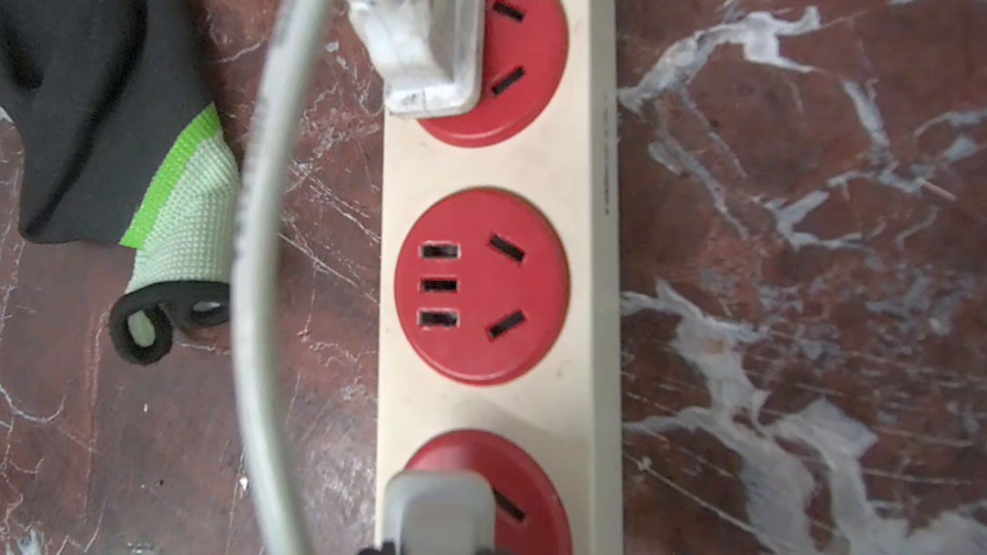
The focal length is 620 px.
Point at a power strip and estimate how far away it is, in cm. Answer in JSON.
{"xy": [478, 368], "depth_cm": 12.1}
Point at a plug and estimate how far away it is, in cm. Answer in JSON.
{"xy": [417, 0], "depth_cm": 10.5}
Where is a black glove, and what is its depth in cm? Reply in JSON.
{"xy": [133, 91], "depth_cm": 19.7}
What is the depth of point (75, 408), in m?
0.213
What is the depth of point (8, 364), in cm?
23.0
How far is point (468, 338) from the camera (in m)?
0.122
